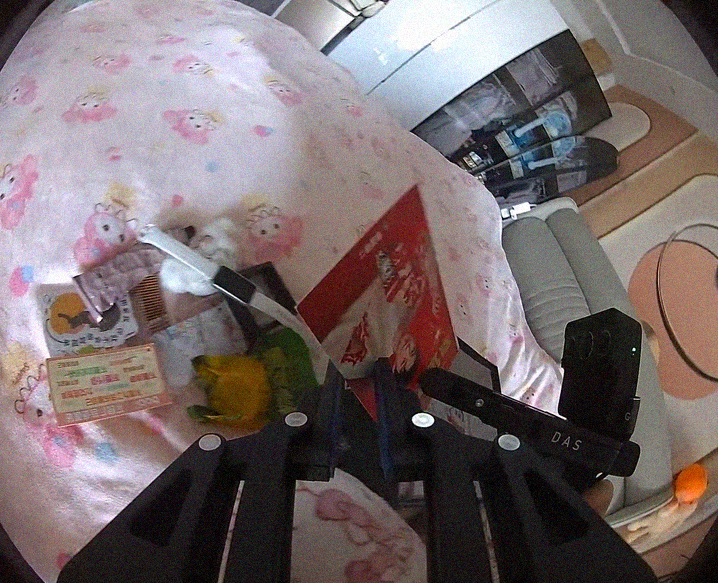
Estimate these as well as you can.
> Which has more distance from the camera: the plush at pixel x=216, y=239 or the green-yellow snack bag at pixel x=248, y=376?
the plush
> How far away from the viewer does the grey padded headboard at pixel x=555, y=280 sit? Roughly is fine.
1026 millimeters
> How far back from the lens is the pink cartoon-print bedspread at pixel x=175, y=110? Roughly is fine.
270 millimeters
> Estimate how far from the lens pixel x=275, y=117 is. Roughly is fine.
389 millimeters
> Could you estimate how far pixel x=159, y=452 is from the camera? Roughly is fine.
153 millimeters
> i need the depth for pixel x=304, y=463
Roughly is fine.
64 millimeters
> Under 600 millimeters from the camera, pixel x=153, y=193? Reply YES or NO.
YES
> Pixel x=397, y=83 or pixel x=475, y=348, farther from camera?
pixel x=397, y=83
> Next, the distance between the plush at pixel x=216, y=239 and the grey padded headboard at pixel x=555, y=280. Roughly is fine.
1270 millimeters
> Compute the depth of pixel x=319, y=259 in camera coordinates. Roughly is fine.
372 millimeters
